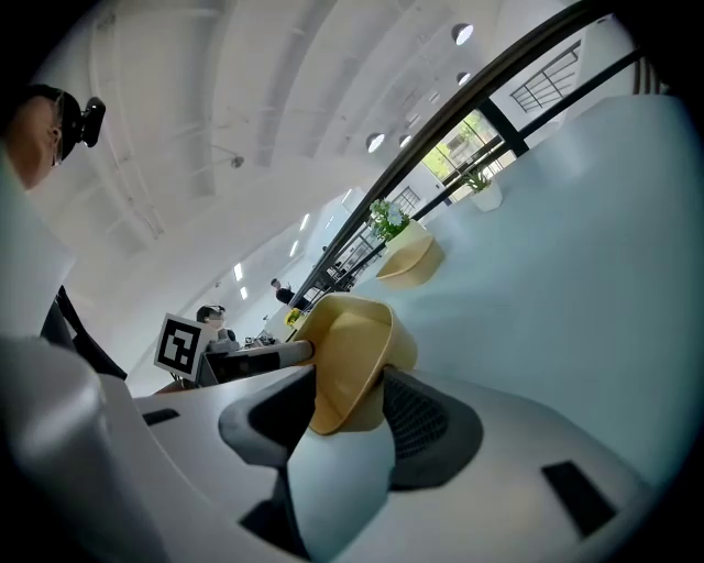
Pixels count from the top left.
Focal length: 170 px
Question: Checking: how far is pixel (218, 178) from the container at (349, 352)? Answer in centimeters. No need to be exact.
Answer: 368

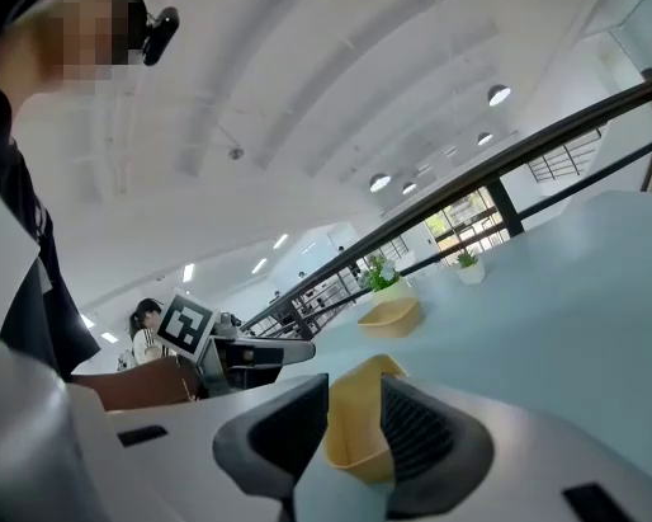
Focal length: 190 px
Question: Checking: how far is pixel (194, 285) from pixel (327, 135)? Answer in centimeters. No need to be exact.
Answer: 506

